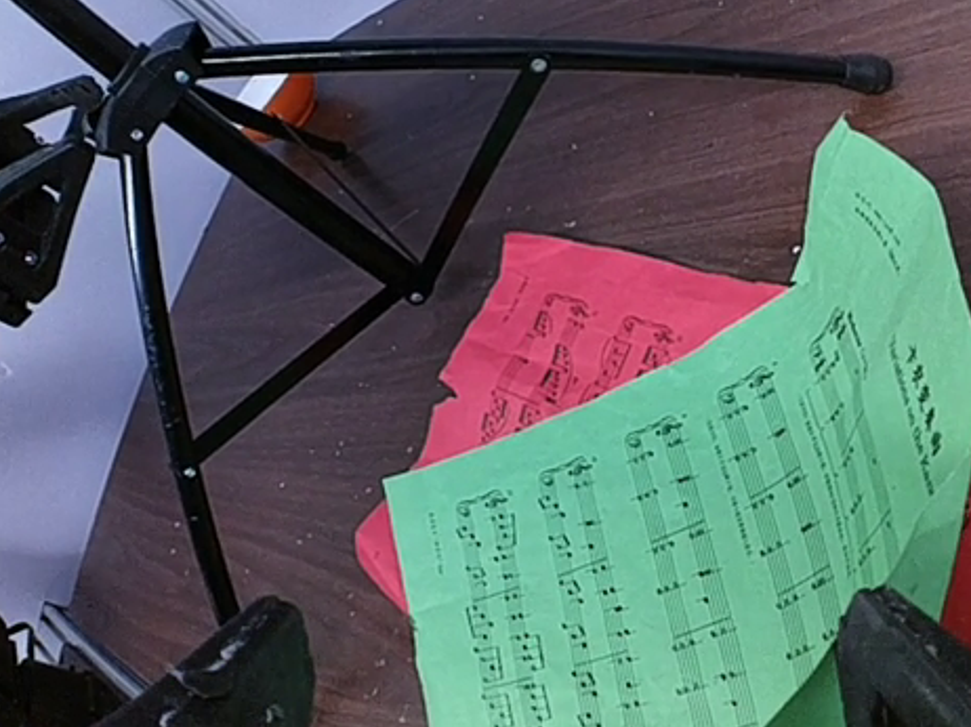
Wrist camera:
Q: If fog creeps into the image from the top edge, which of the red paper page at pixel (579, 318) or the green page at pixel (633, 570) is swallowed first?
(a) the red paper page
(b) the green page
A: a
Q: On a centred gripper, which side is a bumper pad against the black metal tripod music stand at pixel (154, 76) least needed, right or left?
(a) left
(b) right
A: b
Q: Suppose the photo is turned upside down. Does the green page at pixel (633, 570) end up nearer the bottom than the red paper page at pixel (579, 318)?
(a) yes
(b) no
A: b
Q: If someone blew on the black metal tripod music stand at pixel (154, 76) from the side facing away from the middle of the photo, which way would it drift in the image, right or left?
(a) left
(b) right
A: b
